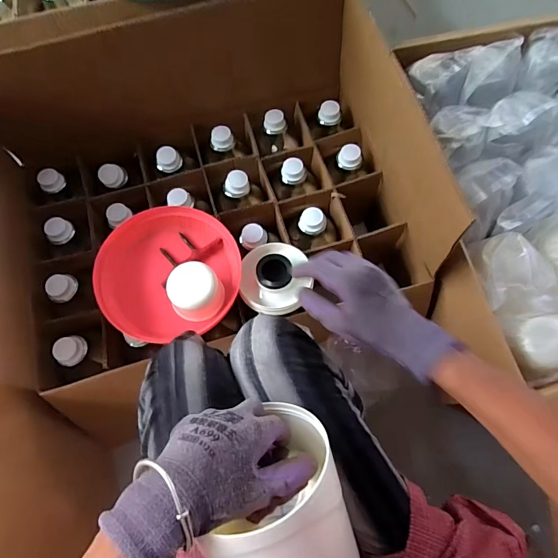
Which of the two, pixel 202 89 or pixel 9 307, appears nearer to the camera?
pixel 9 307

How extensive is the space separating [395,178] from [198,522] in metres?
0.608

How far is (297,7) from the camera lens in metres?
0.662

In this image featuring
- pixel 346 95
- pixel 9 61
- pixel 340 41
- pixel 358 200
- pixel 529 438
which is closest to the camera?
pixel 529 438

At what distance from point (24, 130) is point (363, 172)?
2.115ft

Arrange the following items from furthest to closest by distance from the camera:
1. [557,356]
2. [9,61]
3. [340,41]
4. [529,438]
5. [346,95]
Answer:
[346,95], [340,41], [9,61], [557,356], [529,438]

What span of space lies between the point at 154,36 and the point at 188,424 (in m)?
0.690

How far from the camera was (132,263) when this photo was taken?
0.642m

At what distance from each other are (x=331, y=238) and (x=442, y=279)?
212mm

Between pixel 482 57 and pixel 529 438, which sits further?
pixel 482 57

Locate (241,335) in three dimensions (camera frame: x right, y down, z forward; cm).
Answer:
(-4.1, 6.2, 41.6)

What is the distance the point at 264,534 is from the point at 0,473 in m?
0.478

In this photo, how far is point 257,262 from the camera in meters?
0.631

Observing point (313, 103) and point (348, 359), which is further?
point (313, 103)

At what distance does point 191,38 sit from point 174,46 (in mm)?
35

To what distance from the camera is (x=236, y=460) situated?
276mm

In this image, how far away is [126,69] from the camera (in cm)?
71.4

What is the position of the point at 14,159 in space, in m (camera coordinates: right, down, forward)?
(-0.519, -0.234, 0.747)

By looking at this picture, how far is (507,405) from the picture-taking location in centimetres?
32.9

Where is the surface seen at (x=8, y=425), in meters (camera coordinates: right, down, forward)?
(-0.394, 0.213, 0.555)

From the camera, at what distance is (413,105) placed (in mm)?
513

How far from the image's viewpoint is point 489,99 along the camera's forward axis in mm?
759

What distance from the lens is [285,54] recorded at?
0.722 m
